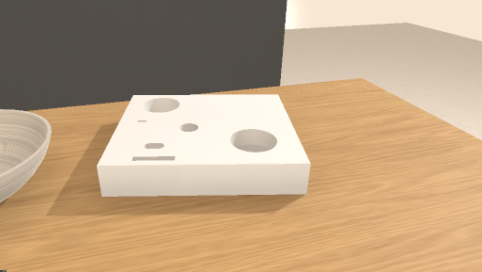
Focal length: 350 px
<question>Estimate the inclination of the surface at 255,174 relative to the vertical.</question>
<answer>Around 0 deg</answer>
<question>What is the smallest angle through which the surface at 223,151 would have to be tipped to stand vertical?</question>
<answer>Around 90 deg</answer>
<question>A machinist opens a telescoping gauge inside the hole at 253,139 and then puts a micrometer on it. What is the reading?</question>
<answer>Around 0.047 meters</answer>
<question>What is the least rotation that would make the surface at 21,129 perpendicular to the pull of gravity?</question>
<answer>Around 61 deg</answer>
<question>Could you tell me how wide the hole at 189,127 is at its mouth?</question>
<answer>Around 0.020 meters</answer>
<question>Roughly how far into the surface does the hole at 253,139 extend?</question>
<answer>Around 0.019 meters</answer>
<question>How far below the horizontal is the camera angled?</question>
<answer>Around 29 deg</answer>
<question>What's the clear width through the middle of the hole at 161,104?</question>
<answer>Around 0.045 meters</answer>
